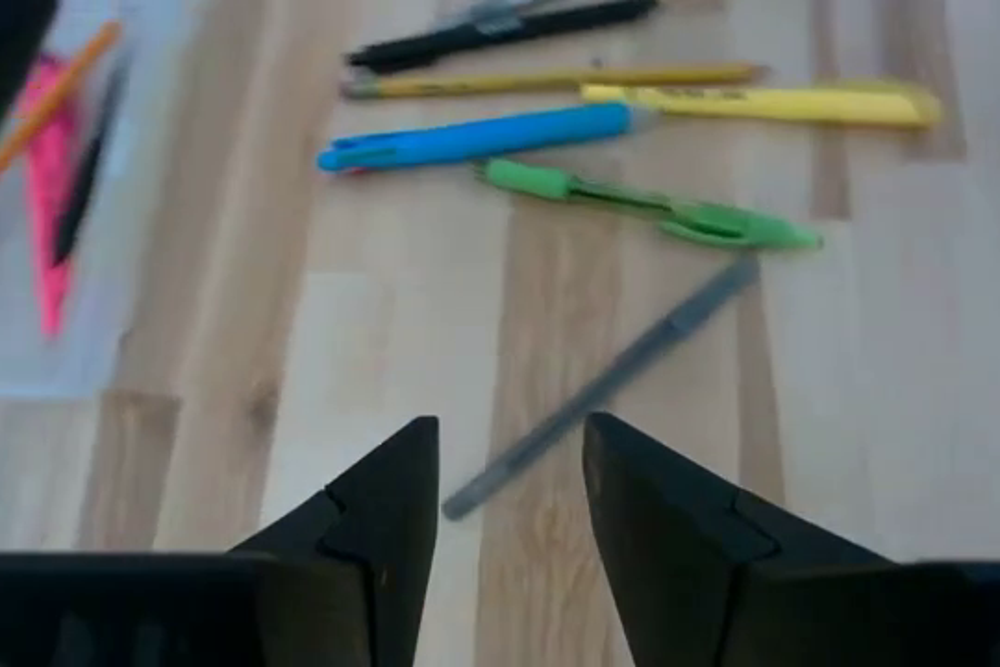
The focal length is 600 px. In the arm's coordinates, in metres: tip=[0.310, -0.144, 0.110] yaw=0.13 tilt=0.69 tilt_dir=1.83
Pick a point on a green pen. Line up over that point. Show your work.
Green pen: pixel (650, 206)
Going straight down, the gripper lands at: (523, 496)
Gap right in the picture ≈ 0.056 m
Gap up in the picture ≈ 0.112 m
Picture right, in the arm's axes = (cos(yaw), sin(yaw)) = (cos(0.13), sin(0.13)) = (0.992, 0.130)
Picture up, in the arm's axes = (-sin(yaw), cos(yaw)) = (-0.130, 0.992)
Move = gap right · picture right + gap up · picture up = 0.056 · (0.992, 0.130) + 0.112 · (-0.130, 0.992) = (0.041, 0.118) m
Target = tip + move = (0.310, -0.144) + (0.041, 0.118) = (0.351, -0.026) m
Length of the move = √(0.041² + 0.118²) = 0.125 m
Already lined up (within 0.02 m)? 0.125 ≥ 0.02, so no
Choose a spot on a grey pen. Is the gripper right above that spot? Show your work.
Grey pen: pixel (604, 391)
Going straight down, the gripper lands at: (523, 496)
Gap right in the picture ≈ 0.032 m
Gap up in the picture ≈ 0.037 m
Picture right, in the arm's axes = (cos(yaw), sin(yaw)) = (cos(0.13), sin(0.13)) = (0.992, 0.130)
Picture up, in the arm's axes = (-sin(yaw), cos(yaw)) = (-0.130, 0.992)
Move = gap right · picture right + gap up · picture up = 0.032 · (0.992, 0.130) + 0.037 · (-0.130, 0.992) = (0.027, 0.041) m
Target = tip + move = (0.310, -0.144) + (0.027, 0.041) = (0.337, -0.103) m
Length of the move = √(0.027² + 0.041²) = 0.049 m
Lined up (within 0.02 m)? 0.049 ≥ 0.02, so no
